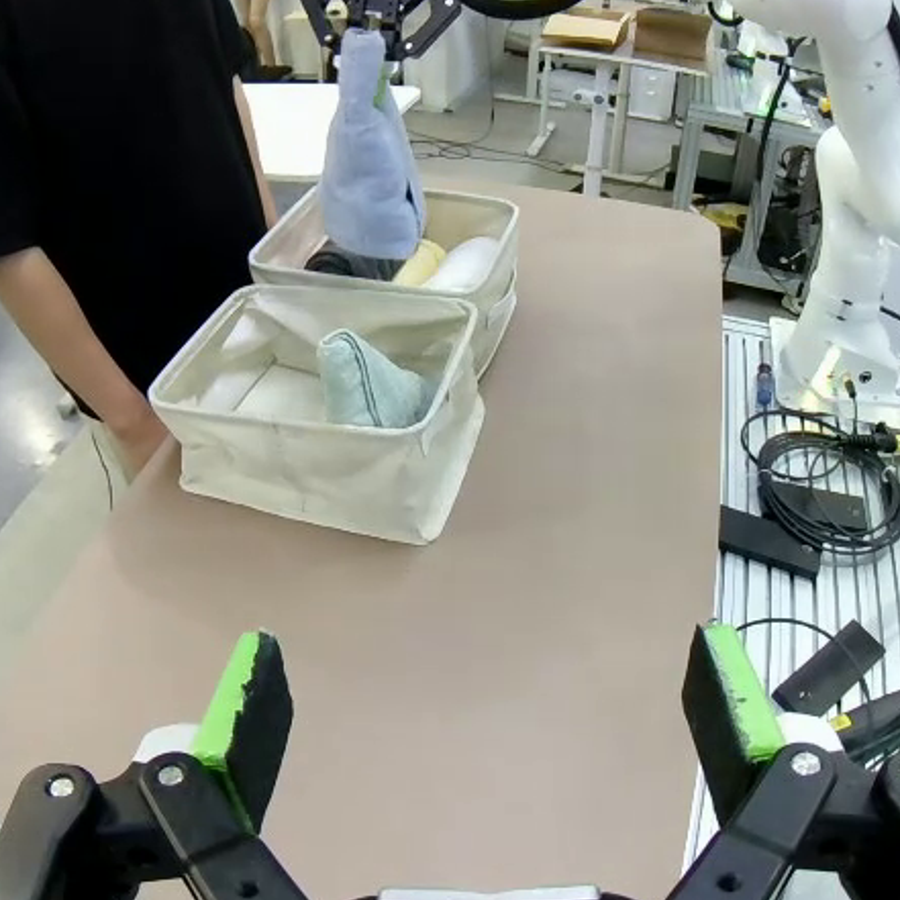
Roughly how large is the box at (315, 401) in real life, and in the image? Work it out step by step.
Real size: about 32.7 cm
Edges: (160, 376), (478, 429)
Size in pixels = sqrt((478 - 160)^2 + (429 - 376)^2) = 322 px
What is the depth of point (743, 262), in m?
2.735
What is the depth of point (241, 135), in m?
0.861
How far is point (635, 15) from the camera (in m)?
2.716
